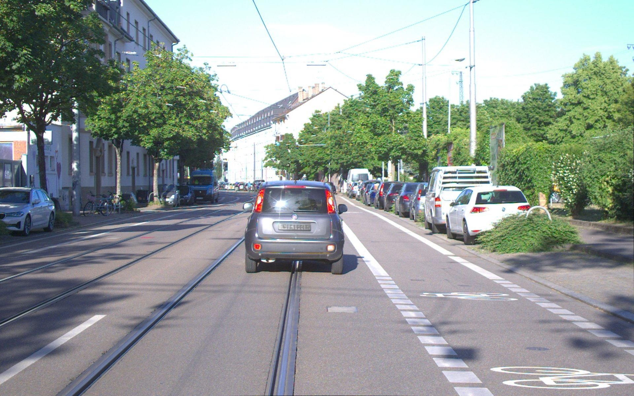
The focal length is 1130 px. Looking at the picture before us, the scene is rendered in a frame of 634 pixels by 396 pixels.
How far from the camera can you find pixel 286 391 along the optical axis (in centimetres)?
834

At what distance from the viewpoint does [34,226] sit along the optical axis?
113ft

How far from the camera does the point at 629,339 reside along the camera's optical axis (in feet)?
37.8

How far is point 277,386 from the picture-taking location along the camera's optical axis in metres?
8.44

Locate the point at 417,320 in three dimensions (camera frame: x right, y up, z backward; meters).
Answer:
(1.15, -1.40, -12.62)

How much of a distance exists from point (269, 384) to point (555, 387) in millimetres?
2182

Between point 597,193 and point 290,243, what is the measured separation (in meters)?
18.7

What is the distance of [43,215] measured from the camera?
35.4m

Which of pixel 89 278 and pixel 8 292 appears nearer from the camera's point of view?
pixel 8 292

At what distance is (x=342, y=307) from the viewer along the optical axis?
1366cm

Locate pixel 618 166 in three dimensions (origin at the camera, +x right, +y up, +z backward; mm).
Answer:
(7998, 725, -29834)

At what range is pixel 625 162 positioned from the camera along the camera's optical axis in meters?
29.9

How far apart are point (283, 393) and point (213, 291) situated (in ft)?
24.2

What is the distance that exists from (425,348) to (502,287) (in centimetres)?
680

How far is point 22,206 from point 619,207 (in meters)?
17.6

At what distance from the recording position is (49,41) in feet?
105

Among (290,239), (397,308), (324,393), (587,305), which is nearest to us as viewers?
(324,393)

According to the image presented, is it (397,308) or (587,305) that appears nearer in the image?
(397,308)

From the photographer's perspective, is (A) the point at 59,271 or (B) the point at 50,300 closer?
(B) the point at 50,300

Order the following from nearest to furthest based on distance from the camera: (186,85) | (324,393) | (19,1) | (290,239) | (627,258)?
(324,393)
(290,239)
(627,258)
(19,1)
(186,85)

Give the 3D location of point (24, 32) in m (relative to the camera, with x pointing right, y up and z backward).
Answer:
(-8.01, 4.43, -31.24)

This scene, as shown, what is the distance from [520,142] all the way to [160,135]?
31.2 meters

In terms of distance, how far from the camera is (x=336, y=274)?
1833 centimetres
